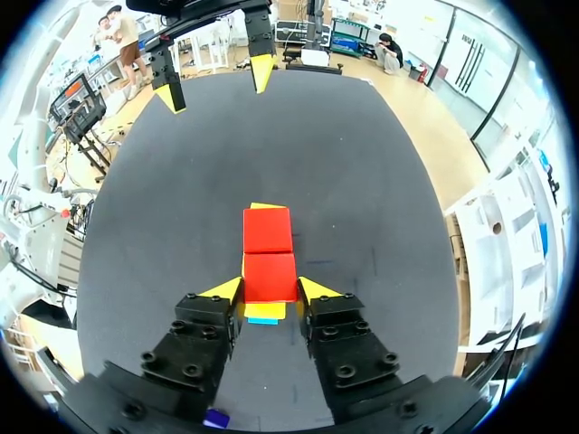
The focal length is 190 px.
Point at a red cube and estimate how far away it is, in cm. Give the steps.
Pixel: (266, 225)
Endpoints: (244, 231), (291, 230)
Size in the image = √((291 - 244)² + (231 - 230)²) = 47 px
Actual size ≈ 2.8 cm
Distance from the camera = focal length · actual size / size in the image = 190 · 2.8 / 47 = 11.3 cm
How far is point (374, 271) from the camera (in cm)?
22.1
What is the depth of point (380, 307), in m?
0.199
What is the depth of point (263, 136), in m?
0.322
